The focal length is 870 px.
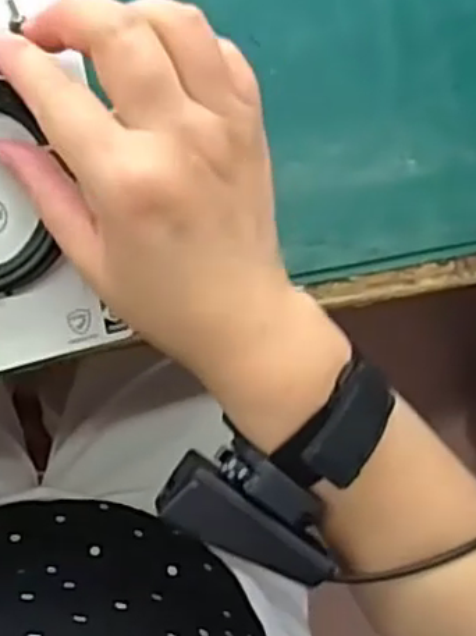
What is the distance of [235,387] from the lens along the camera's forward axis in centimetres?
32.9

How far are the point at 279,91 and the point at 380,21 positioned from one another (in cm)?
5.8

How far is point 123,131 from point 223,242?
52 millimetres

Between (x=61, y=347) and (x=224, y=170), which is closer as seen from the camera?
(x=224, y=170)

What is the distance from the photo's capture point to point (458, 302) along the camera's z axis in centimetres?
121.8

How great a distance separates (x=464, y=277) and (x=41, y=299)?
19.5 centimetres

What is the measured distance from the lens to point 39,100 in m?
0.302

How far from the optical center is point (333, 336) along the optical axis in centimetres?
34.5

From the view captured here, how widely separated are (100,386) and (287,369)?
0.312 meters

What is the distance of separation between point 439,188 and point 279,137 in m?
0.078

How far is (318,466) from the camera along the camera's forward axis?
0.320 m

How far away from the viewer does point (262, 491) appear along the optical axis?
32.4 cm

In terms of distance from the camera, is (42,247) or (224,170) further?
(42,247)

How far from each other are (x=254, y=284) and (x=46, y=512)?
228mm

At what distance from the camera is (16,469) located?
0.614 m

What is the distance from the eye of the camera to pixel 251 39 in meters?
0.398

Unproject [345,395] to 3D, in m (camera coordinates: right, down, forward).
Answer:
(0.040, 0.030, 0.330)

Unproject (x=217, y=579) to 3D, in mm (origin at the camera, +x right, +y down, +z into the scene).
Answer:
(-11, 152, 490)

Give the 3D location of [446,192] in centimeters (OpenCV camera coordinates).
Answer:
(9.4, -5.5, 41.3)

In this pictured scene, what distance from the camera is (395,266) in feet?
1.339
